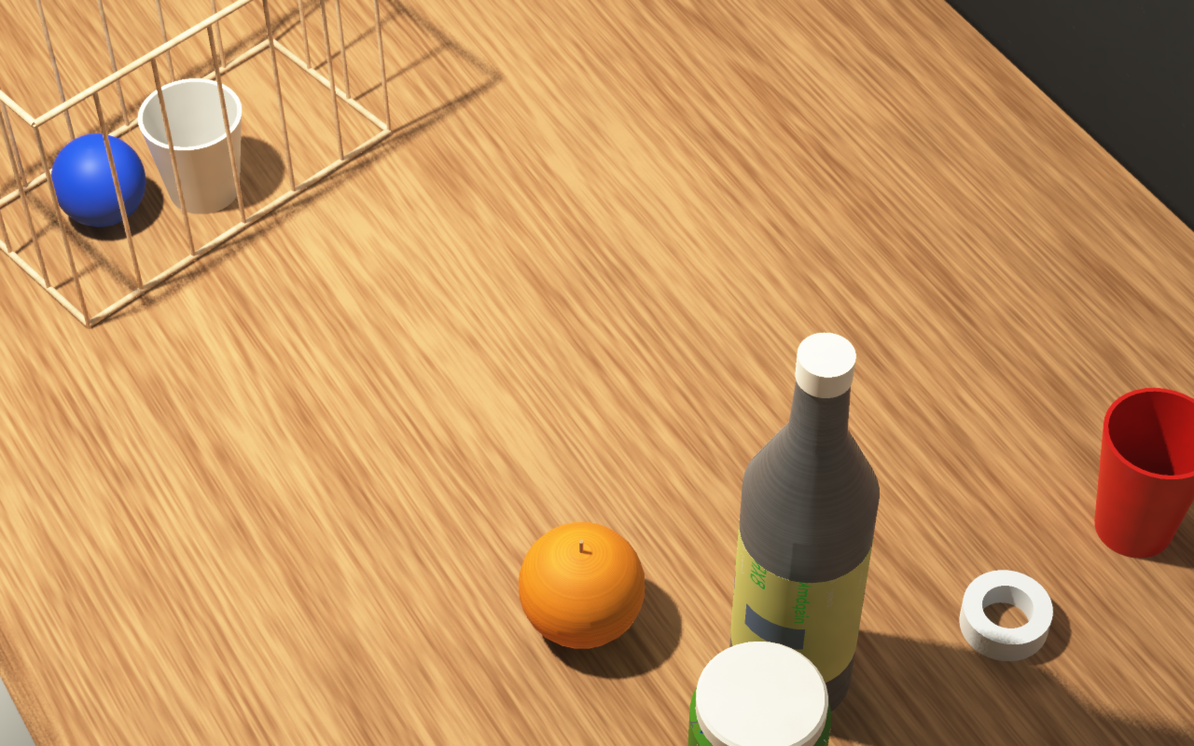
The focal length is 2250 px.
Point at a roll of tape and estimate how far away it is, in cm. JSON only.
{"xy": [998, 636], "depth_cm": 137.8}
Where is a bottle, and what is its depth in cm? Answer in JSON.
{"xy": [809, 523], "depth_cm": 121.2}
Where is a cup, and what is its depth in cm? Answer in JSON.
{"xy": [1133, 493], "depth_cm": 138.0}
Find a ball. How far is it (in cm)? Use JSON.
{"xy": [94, 182], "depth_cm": 157.8}
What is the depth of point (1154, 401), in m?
1.41
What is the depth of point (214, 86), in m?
1.61
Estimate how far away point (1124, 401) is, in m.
1.40
